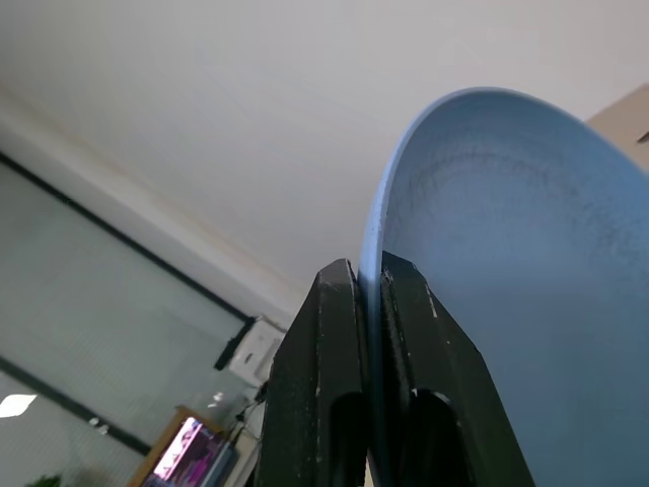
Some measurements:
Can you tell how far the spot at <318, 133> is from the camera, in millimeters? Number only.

884

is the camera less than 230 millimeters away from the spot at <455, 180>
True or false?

True

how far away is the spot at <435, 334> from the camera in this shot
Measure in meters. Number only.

0.066

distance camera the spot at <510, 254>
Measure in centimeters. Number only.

15.2

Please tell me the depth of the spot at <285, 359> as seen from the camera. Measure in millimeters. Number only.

65

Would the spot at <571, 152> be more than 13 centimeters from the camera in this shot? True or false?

True

